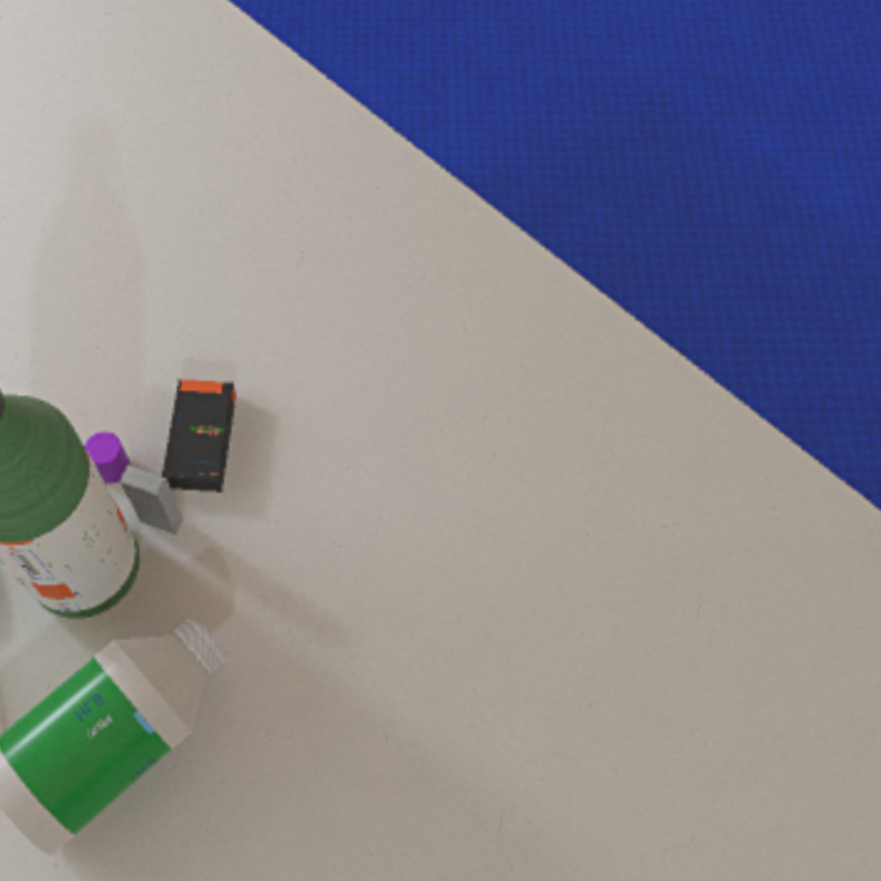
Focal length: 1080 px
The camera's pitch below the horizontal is 64 deg.
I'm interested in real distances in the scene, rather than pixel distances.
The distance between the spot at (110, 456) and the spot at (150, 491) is 2.3 inches.
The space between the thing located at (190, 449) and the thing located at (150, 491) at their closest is 0.6 inches.
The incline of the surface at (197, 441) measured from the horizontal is 0 deg.
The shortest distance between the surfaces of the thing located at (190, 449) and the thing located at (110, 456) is 0.9 inches.
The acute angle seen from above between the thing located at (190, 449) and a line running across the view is 87 deg.
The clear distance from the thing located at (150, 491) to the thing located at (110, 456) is 1.0 inches.
